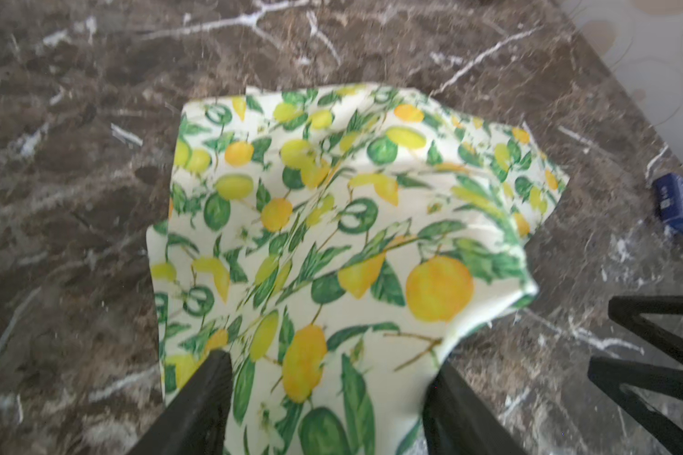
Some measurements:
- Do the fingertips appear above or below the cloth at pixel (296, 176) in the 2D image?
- Below.
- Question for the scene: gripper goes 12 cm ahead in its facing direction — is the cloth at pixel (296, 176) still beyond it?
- Yes.
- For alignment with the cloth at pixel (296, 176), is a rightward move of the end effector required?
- No.
